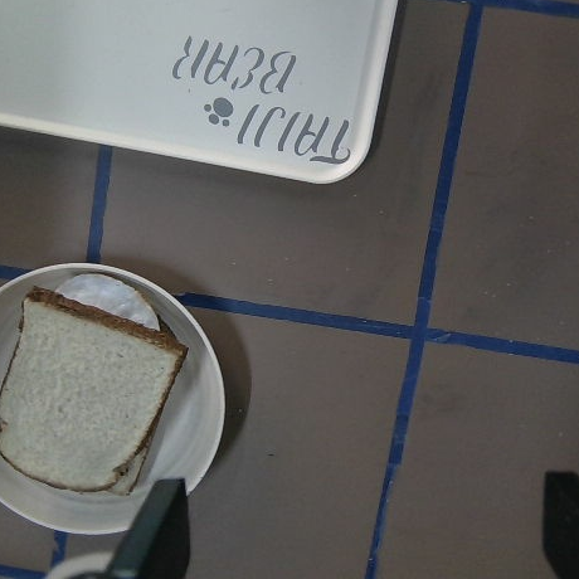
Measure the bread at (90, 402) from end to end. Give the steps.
Real size ~ 10.3 cm
Endpoints: (8, 373), (154, 425)
Size in the image = sqrt((154 - 8)**2 + (425 - 373)**2) = 155 px
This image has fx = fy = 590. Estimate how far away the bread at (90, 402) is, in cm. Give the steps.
Distance = focal length * real size / size in the image = 590 * 10.3 / 155 = 39.2 cm
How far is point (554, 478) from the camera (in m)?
0.141
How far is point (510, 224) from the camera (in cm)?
42.0
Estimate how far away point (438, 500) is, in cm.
44.6
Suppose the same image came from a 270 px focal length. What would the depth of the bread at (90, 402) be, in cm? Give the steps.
Distance = focal length * real size / size in the image = 270 * 10.3 / 155 = 17.9 cm
